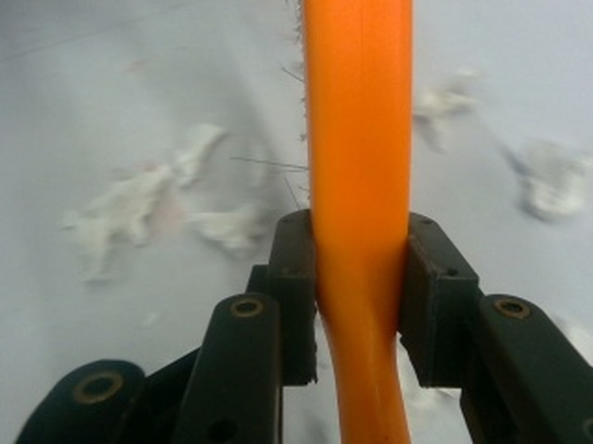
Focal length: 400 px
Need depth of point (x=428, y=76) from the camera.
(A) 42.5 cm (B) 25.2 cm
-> B
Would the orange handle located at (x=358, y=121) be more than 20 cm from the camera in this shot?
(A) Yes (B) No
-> B
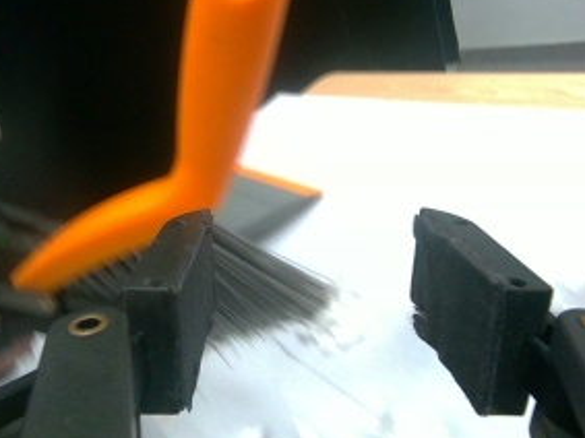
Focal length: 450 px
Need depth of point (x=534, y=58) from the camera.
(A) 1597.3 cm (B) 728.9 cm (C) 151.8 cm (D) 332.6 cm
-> C
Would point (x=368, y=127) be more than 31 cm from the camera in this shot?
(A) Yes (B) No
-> A
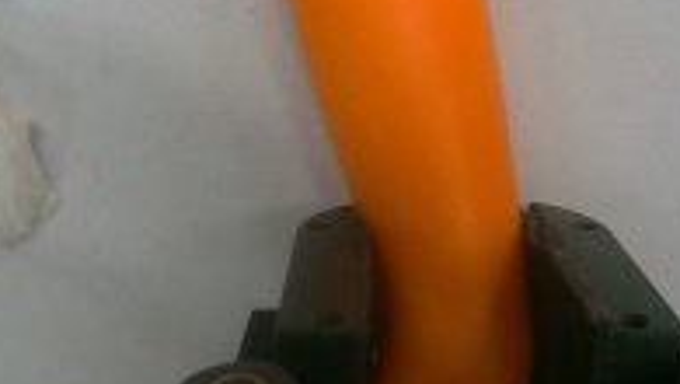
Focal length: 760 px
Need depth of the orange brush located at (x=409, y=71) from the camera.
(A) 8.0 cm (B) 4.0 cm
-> A
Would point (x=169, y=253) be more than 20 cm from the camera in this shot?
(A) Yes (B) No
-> B
